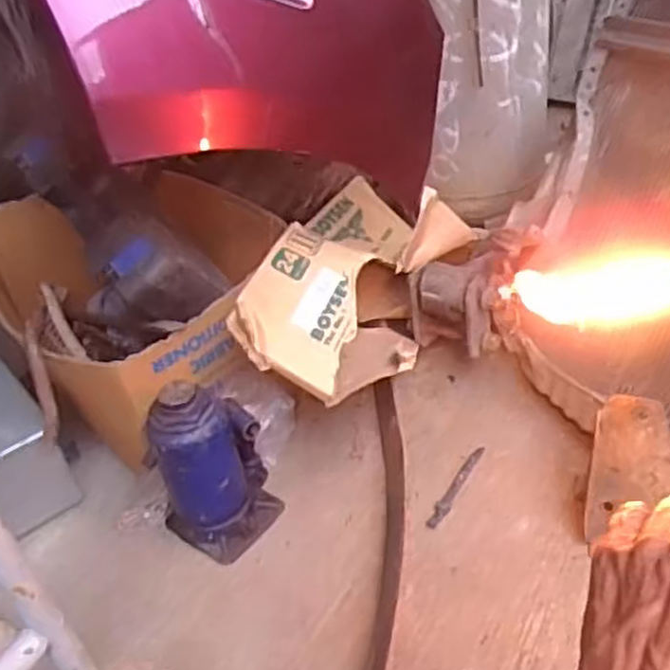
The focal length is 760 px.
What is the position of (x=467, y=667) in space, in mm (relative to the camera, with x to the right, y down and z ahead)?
(145, 363, 819)

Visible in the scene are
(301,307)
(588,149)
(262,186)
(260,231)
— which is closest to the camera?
(301,307)

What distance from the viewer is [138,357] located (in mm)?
953

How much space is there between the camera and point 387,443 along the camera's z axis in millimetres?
1056

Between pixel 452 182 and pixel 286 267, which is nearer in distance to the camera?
pixel 286 267

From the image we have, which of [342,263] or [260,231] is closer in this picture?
[342,263]

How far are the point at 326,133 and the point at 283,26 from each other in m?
0.159

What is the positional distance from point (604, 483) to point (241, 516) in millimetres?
454

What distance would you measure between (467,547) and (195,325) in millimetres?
442

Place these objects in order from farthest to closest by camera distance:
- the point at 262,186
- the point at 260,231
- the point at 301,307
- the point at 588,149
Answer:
the point at 262,186
the point at 260,231
the point at 588,149
the point at 301,307

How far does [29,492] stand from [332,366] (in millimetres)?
427

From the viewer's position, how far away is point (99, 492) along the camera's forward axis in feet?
3.604

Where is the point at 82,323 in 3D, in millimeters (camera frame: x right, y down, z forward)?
(-391, -18, 1219)

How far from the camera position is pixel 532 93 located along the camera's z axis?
1.276 m

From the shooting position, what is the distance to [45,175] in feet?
3.462

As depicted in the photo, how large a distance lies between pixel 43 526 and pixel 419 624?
524 millimetres

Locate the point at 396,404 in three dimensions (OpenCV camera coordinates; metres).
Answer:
(0.086, 0.095, 1.042)

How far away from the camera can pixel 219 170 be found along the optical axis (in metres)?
1.371

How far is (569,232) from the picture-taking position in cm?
99.8

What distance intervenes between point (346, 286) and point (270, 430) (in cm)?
22.4

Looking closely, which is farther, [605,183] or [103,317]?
[103,317]

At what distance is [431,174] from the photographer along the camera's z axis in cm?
132.5

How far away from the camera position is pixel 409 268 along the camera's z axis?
1.101 meters
